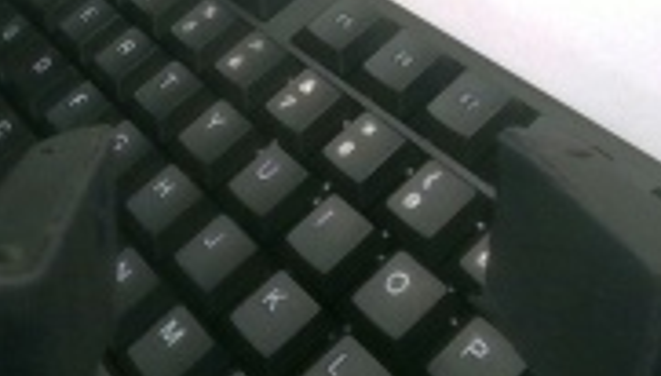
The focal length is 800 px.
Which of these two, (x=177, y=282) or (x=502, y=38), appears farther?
(x=502, y=38)

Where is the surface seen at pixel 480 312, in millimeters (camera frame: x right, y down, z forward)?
(27, 22, 151)

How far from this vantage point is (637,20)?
20.4 cm

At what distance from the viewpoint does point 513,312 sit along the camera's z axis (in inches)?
3.89

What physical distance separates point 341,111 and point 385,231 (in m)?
0.030

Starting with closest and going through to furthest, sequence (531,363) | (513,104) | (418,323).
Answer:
(531,363) → (418,323) → (513,104)

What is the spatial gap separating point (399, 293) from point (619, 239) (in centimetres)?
7.7

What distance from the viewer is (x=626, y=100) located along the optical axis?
19.3 cm

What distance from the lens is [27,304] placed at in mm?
64

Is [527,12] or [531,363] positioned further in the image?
[527,12]

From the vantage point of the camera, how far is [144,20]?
0.668 feet

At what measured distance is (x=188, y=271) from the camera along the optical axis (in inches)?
6.35

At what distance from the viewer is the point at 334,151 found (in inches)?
6.69

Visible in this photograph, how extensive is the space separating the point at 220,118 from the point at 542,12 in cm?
9.0

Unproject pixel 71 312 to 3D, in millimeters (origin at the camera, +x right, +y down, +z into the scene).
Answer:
(-25, 12, 75)

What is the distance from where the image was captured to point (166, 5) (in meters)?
0.202

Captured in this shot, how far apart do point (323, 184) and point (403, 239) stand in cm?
2.1

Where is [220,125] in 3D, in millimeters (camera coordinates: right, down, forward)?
(-25, -14, 178)

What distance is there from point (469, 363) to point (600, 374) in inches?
2.49

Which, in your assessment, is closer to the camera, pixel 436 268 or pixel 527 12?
pixel 436 268

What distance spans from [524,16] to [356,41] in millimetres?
52

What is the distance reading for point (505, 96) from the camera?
0.170 metres

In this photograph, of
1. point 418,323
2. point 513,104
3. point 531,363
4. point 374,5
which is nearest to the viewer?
point 531,363
